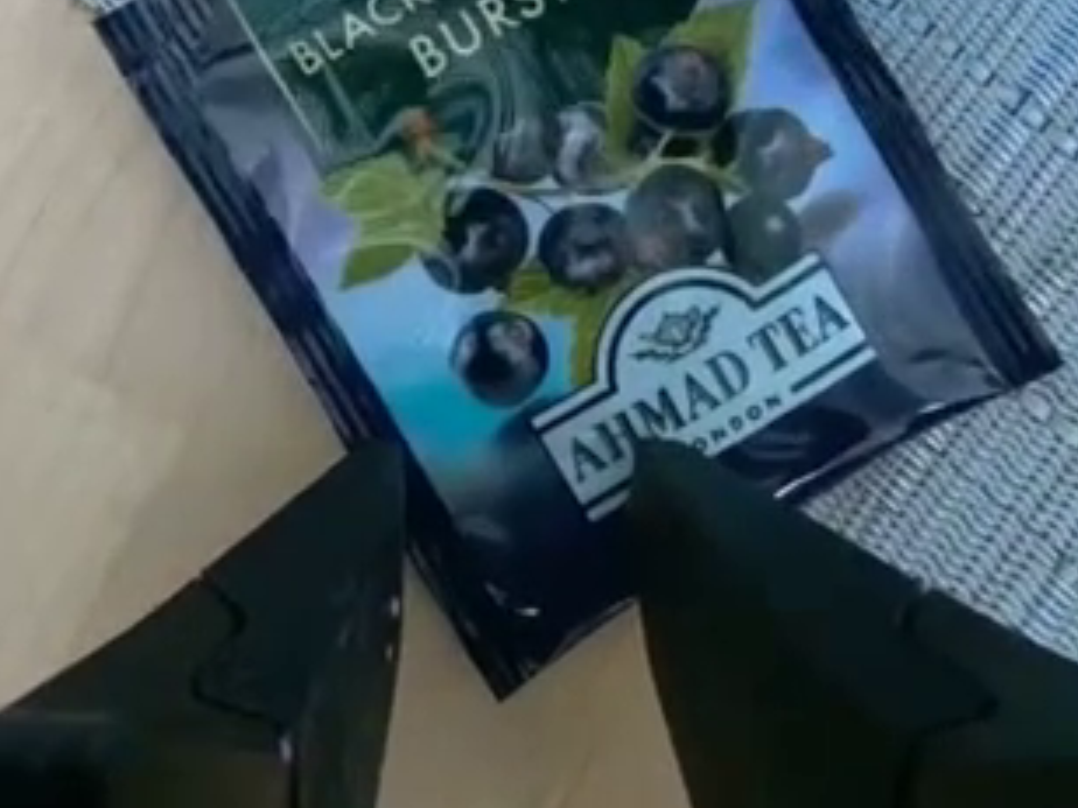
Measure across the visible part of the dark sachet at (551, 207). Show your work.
Physical size ≈ 6.3 cm
Edges: (298, 359), (855, 27)
Size in pixels = √((855 − 298)² + (359 − 27)²) = 648 px
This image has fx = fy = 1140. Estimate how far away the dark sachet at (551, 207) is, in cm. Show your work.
Distance from the camera = focal length × physical size / size in pixels = 1140 × 6.3 / 648 = 11.1 cm
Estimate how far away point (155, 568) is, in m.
0.107
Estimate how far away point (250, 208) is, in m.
0.107
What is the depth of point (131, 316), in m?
0.109
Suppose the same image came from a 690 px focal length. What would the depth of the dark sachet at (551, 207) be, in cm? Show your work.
Distance from the camera = focal length × physical size / size in pixels = 690 × 6.3 / 648 = 6.7 cm
